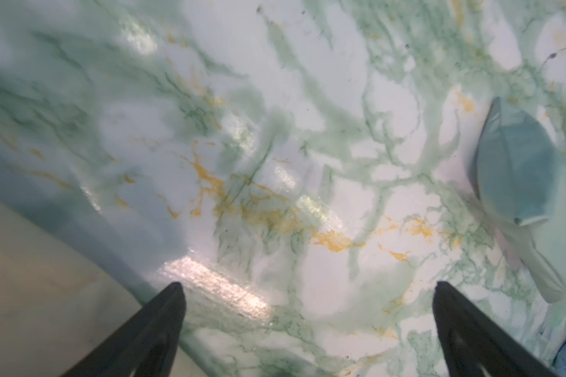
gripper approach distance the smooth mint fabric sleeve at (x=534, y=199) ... 50 mm
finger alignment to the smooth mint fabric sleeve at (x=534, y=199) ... 126 mm to the right and 4 mm up
